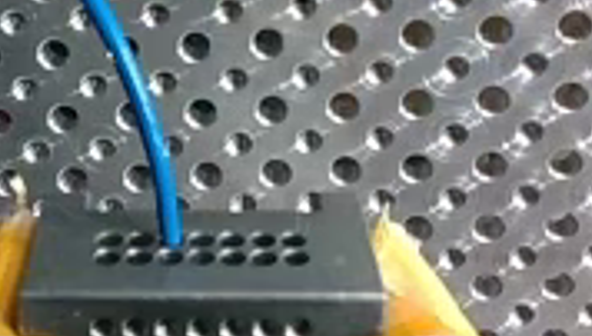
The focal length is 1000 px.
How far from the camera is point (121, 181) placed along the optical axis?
29.2 centimetres

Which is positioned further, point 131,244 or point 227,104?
point 227,104

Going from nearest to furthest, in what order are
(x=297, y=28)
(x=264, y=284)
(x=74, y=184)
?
(x=264, y=284) < (x=297, y=28) < (x=74, y=184)

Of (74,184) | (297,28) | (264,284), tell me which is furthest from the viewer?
(74,184)

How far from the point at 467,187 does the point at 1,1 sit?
0.141m

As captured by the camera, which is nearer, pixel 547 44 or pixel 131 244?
pixel 131 244

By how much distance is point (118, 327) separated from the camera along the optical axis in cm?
12.2

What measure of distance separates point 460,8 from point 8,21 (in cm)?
12.3

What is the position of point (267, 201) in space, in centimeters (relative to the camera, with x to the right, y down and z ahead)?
(-0.8, 1.0, 29.5)

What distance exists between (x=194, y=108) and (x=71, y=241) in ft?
0.522

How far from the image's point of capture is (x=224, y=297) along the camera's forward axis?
120mm

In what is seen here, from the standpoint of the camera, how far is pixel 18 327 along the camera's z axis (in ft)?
0.401

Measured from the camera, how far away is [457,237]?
0.987ft

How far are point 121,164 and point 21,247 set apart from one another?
0.513 feet

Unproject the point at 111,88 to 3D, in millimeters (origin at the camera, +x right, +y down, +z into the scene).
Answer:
(-52, -22, 278)

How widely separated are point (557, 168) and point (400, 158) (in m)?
0.044

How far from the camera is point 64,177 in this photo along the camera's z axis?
295mm

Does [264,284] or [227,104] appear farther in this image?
[227,104]

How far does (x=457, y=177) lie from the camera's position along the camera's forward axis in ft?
0.958

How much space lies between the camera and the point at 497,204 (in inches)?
11.63

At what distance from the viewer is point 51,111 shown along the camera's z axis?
0.282m

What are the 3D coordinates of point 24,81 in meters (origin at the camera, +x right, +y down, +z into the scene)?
(-0.078, -0.025, 0.281)

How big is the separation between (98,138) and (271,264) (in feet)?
0.551
